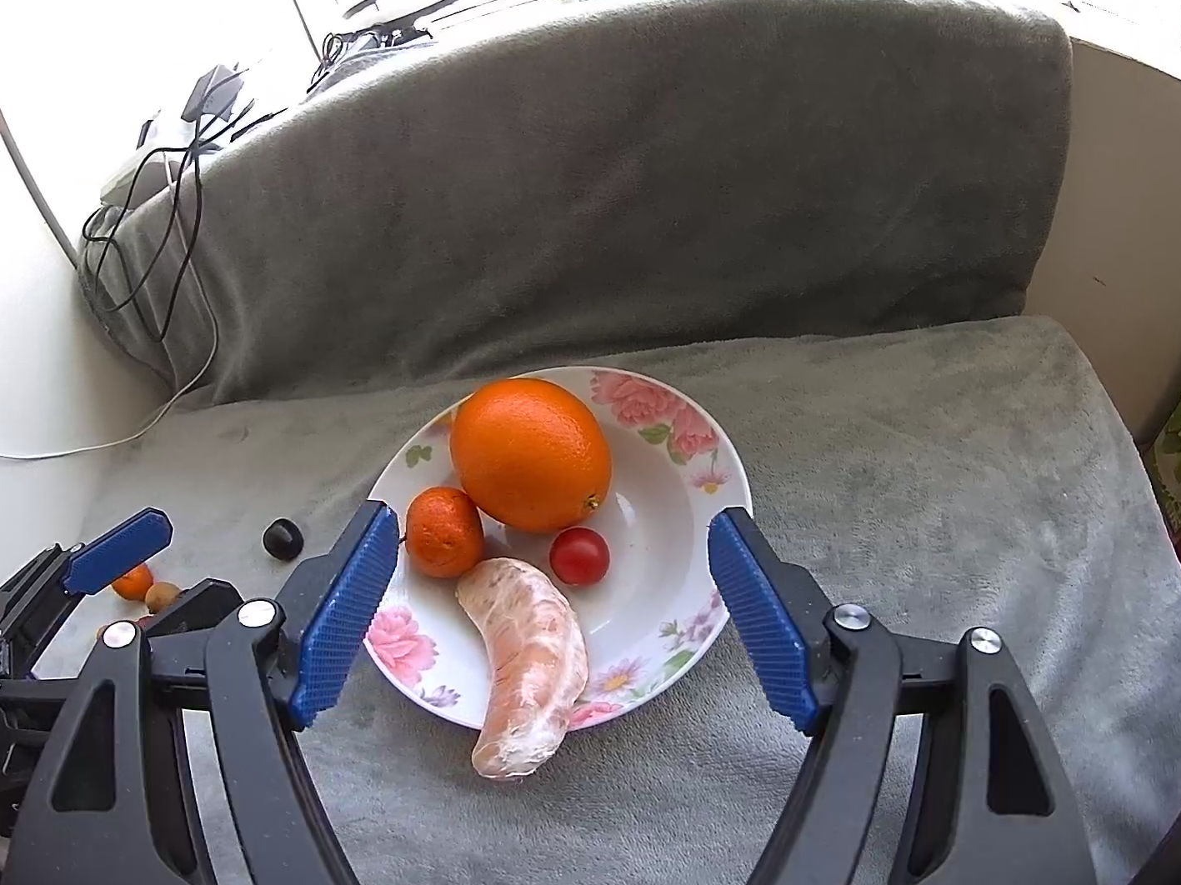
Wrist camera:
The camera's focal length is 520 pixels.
Pick the farther one: the mandarin or the peeled pomelo segment.
Answer:
the mandarin
distance camera the cherry tomato
A rough figure will do.
Answer:
about 20 centimeters
Give me the range from the camera to the flowered white plate. A rough figure will do.
Answer:
about 20 centimeters
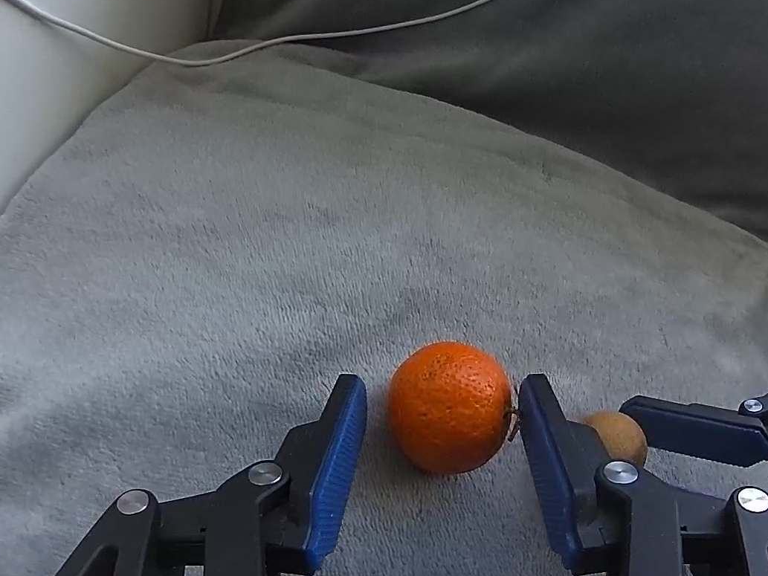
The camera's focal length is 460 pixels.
Pick the farther one: the grey blanket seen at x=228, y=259 or the orange.
Answer:
the grey blanket
distance camera the brown fruit
A rough figure will do.
Answer:
about 13 centimeters
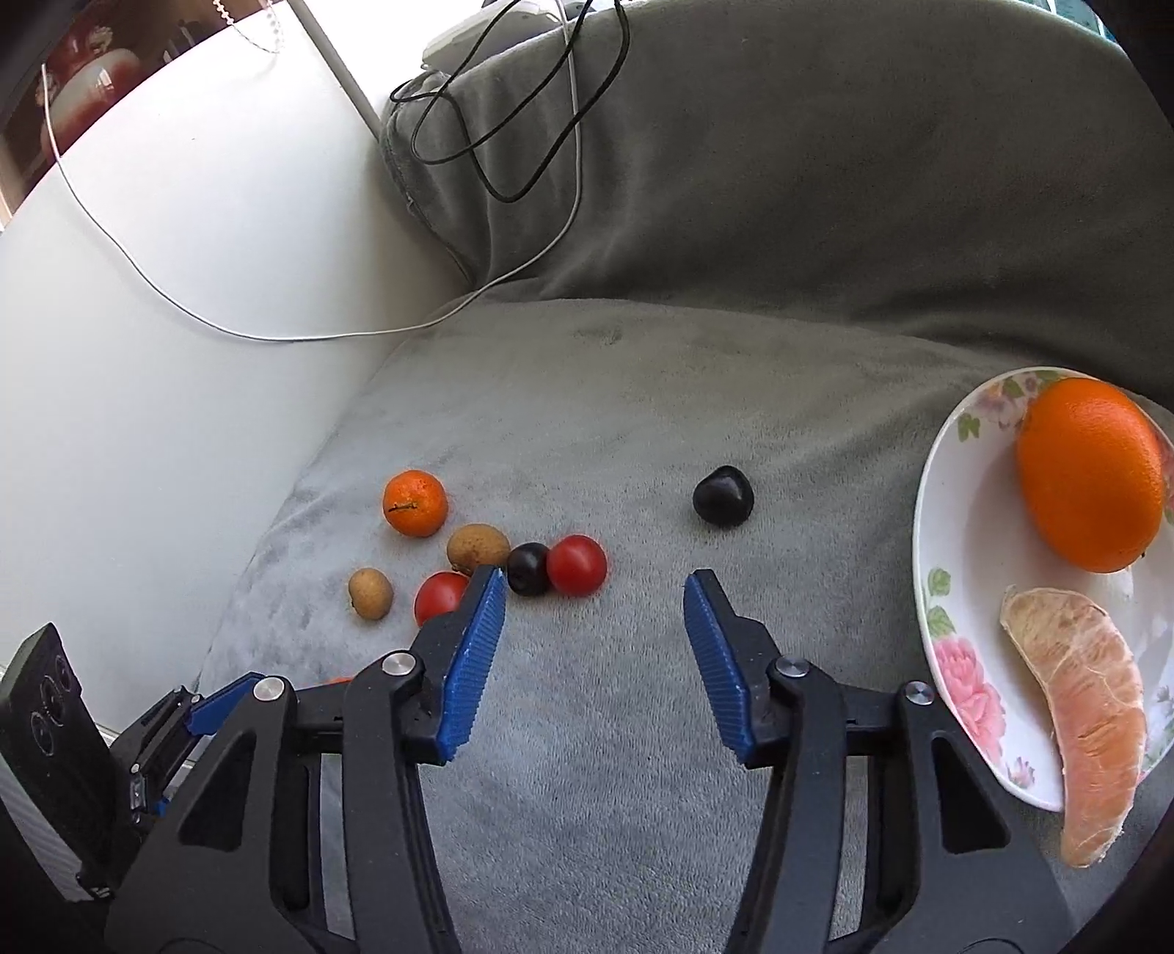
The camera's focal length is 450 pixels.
Pick the farther one: the lone plum or the floral plate.
Answer:
the lone plum
distance camera the red tomato
A rough figure will do.
Answer:
about 18 centimeters
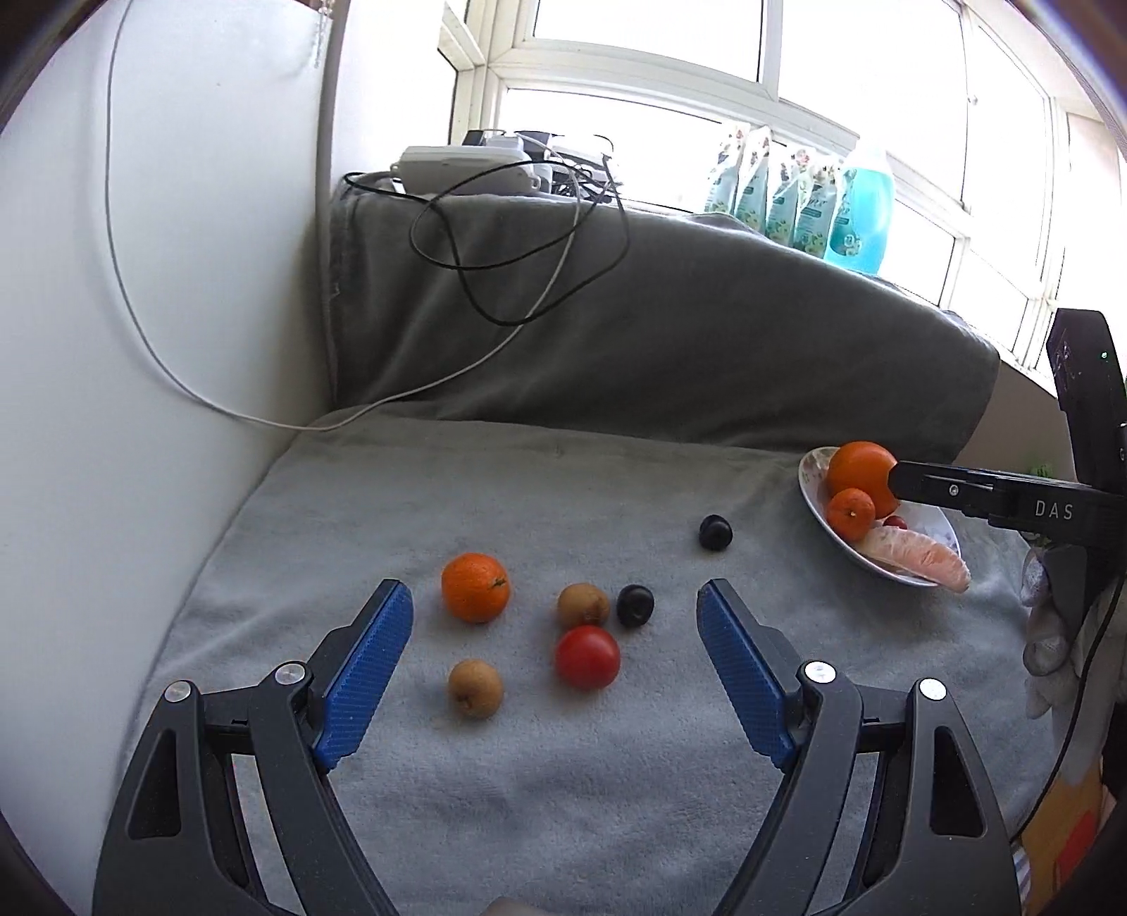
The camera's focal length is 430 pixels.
Pick the farther one: the tomato or the peeled citrus segment.
Answer:
the peeled citrus segment
distance camera the dark plum
A rough figure will do.
Answer:
about 22 centimeters
